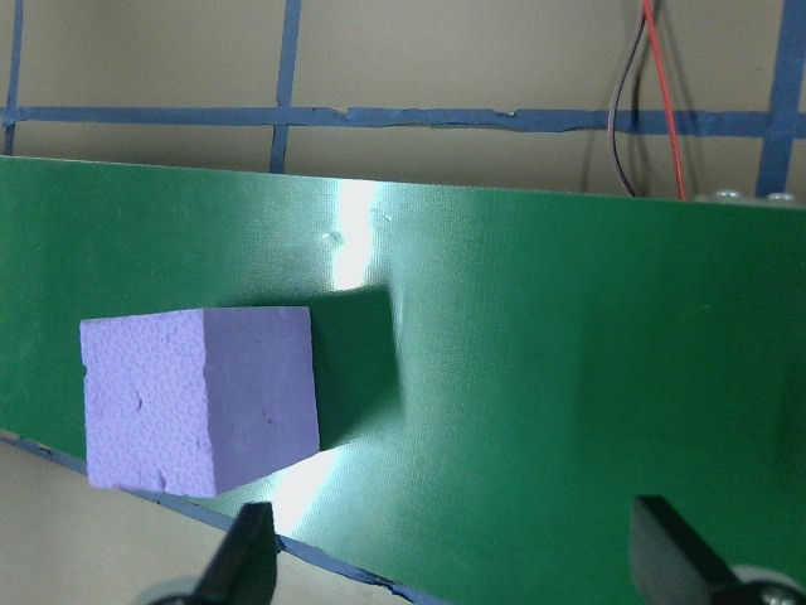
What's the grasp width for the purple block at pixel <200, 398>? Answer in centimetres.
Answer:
~8.0 centimetres
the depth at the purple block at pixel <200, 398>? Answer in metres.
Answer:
~0.180 metres
